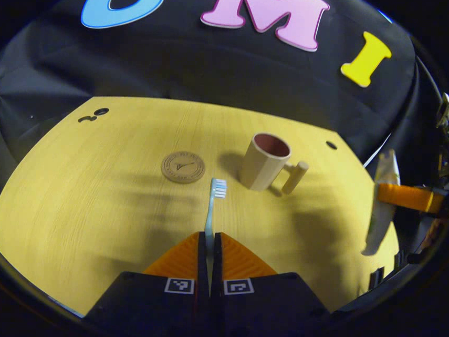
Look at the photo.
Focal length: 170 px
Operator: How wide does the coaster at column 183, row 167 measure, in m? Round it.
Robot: About 0.09 metres, judging by the image.
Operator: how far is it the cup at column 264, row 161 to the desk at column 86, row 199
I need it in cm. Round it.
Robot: My estimate is 33 centimetres.
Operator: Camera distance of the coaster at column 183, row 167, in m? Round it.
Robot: I'd say 0.35 metres.
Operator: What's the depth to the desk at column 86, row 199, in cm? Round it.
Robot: Its depth is about 24 centimetres.
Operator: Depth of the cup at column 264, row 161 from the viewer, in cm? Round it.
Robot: Approximately 27 centimetres.
